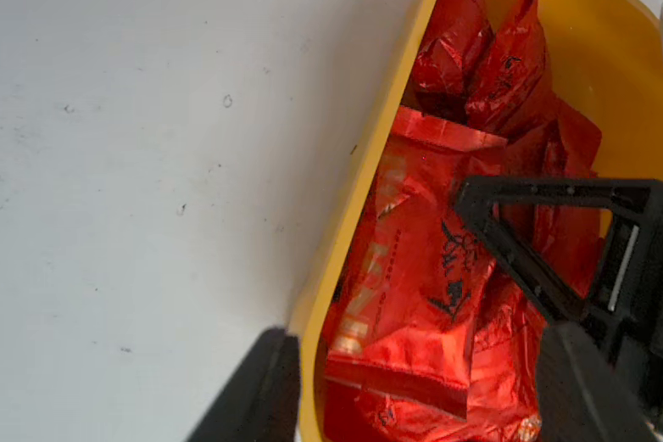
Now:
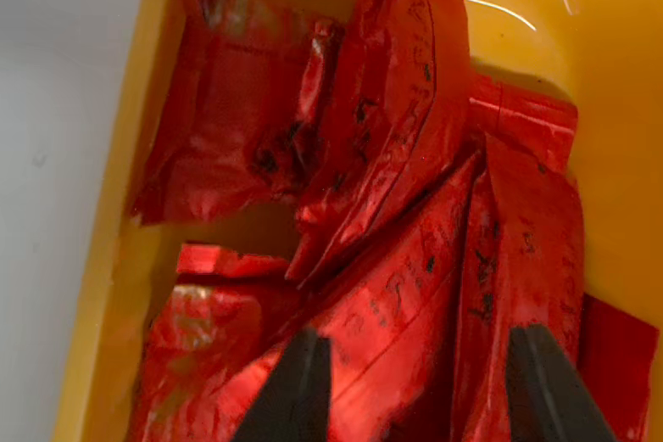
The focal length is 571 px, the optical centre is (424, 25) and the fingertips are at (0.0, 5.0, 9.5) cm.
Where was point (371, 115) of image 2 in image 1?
[515, 66]
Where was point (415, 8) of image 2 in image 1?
[539, 25]
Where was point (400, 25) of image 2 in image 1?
[534, 26]
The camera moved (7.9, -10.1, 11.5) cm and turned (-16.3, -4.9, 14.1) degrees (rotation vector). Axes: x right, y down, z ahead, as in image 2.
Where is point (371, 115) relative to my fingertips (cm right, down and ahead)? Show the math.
In image 1: (515, 66)
Lens distortion: small
Corrected for the turn = (515, 66) rotated by (16.3, 4.9, -14.1) degrees = (556, -129)
Parallax in y = -129 - 115 = -244 px
Pixels from centre = -129 - 25 = -154 px
Depth = (focal length * move down - pixels from centre * move ahead) / parallax = (571 * (-10.1) - (-154) * 11.5) / (-244) = (-5767.1 - (-1771)) / (-244) = -3996.1 / (-244) = 16.4 cm
Right of the camera ≈ -1.5 cm
Down from the camera ≈ 2.4 cm
Offset = (right, down, depth) - fingertips = (-1.5, 2.4, 16.4) - (0.0, 5.0, 9.5) = (-1.5, -2.6, 6.9) cm
Would the fingertips close on that exact spot? no
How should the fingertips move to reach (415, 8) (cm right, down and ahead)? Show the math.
In image 1: (539, 25)
Lens distortion: small
Corrected for the turn = (539, 25) rotated by (16.3, 4.9, -14.1) degrees = (573, -179)
Parallax in y = -179 - 8 = -187 px
Pixels from centre = -179 - 25 = -204 px
Depth = (focal length * move down - pixels from centre * move ahead) / parallax = (571 * (-10.1) - (-204) * 11.5) / (-187) = (-5767.1 - (-2346)) / (-187) = -3421.1 / (-187) = 18.3 cm
Right of the camera = (x - centre x) * depth / focal length = (415 - 424) * 18.3 / 571 = -0.3 cm
Down from the camera = (y - centre y) * depth / focal length = (8 - 25) * 18.3 / 571 = -0.5 cm
Offset = (right, down, depth) - fingertips = (-0.3, -0.5, 18.3) - (0.0, 5.0, 9.5) = (-0.3, -5.5, 8.8) cm
Would the fingertips close on that exact spot? no
